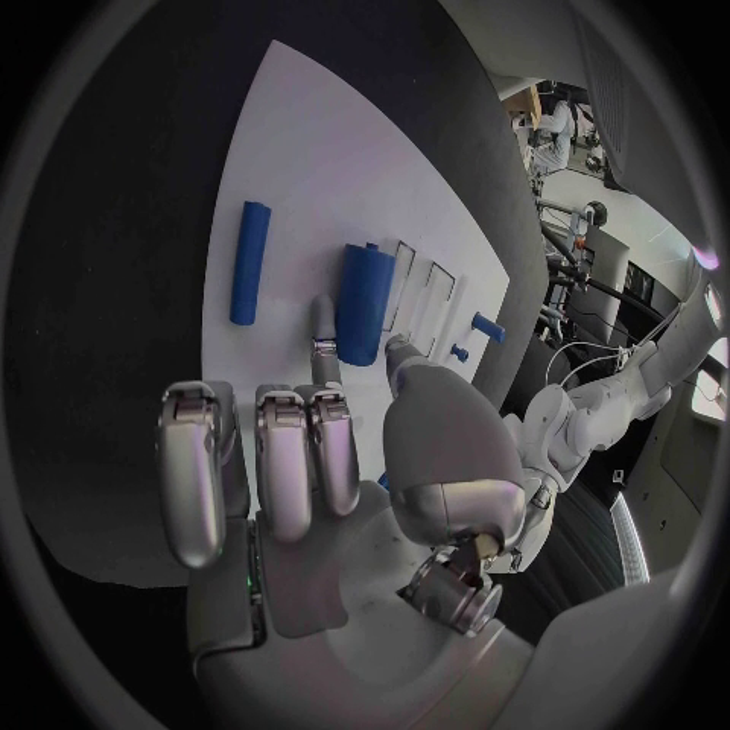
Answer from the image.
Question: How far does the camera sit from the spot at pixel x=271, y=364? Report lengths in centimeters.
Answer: About 12.7 cm.

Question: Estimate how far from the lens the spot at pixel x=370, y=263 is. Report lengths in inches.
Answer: About 4.3 in.

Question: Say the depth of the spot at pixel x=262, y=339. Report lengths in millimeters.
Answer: About 118 mm.

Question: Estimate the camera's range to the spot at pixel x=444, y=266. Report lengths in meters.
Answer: About 0.182 m.

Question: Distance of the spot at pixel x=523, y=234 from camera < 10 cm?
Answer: No.

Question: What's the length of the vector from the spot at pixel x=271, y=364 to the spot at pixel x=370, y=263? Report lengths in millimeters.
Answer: About 81 mm.

